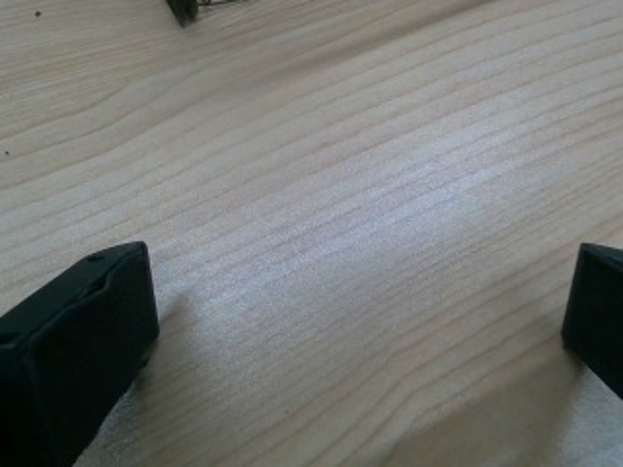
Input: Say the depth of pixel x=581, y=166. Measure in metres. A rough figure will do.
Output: 0.12m
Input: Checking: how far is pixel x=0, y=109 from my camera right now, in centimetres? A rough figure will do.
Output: 13cm
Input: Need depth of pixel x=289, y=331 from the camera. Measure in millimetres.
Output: 97mm
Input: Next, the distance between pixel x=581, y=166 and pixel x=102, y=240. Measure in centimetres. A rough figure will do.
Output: 13cm
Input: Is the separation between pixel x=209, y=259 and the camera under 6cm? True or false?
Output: False
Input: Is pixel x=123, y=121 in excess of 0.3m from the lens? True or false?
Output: False
